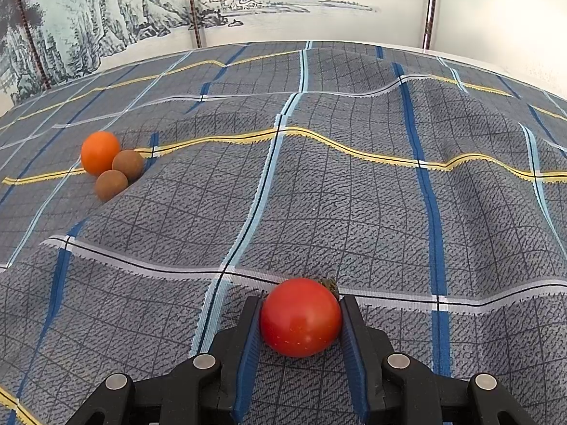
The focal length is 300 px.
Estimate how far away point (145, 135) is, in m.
0.226
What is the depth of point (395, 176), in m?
0.188
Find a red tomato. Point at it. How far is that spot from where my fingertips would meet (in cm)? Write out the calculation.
Where the fingertips would meet: pixel (301, 309), depth ≈ 12.9 cm
Red tomato: pixel (300, 316), depth ≈ 10.2 cm
Forward = object depth - fingertip depth = 10.2 - 12.9 = -2.7 cm
Right of the fingertips ≈ -0.1 cm
Down from the fingertips ≈ -0.5 cm
Total distance = √(forward² + right² + down²) = √((-2.7)² + (-0.1)² + (-0.5)²) = 2.7 cm
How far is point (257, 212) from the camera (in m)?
0.166
